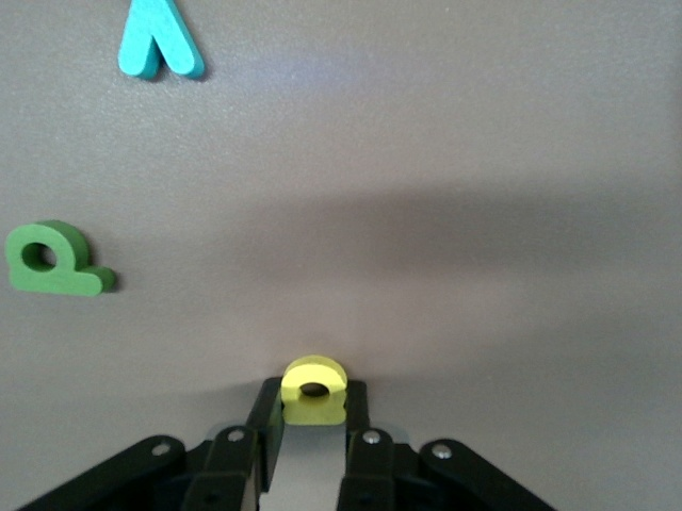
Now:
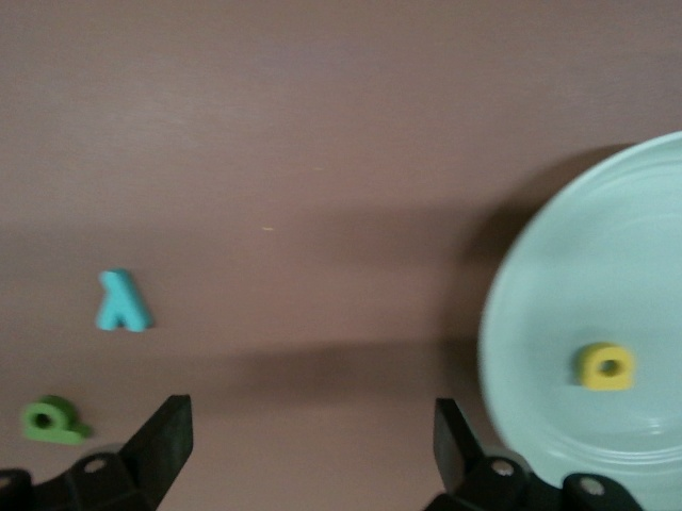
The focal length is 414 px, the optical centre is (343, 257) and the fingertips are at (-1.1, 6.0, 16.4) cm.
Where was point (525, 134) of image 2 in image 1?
out of view
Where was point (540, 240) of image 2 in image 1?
out of view
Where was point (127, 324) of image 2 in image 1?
[168, 59]
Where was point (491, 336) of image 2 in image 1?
out of view
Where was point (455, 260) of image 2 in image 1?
out of view
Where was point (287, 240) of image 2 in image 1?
out of view
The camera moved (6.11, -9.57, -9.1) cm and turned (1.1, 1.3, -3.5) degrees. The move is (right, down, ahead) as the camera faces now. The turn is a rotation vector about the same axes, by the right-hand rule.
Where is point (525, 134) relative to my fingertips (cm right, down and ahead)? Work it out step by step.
In image 1: out of view, so can't triangulate
Depth ≈ 20.1 cm
Right of the camera = (x - centre x) · depth / focal length = (525 - 343) · 20.1 / 414 = 8.8 cm
Down from the camera = (y - centre y) · depth / focal length = (134 - 257) · 20.1 / 414 = -6.0 cm
Offset = (right, down, depth) - fingertips = (8.8, -6.0, 20.1) - (-1.1, 6.0, 16.4) = (9.9, -12.0, 3.7) cm
Between the fingers? no
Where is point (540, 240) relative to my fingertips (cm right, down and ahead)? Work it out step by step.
In image 1: out of view, so can't triangulate
Depth ≈ 19.6 cm
Right of the camera = (x - centre x) · depth / focal length = (540 - 343) · 19.6 / 414 = 9.3 cm
Down from the camera = (y - centre y) · depth / focal length = (240 - 257) · 19.6 / 414 = -0.8 cm
Offset = (right, down, depth) - fingertips = (9.3, -0.8, 19.6) - (-1.1, 6.0, 16.4) = (10.4, -6.8, 3.2) cm
Between the fingers? no
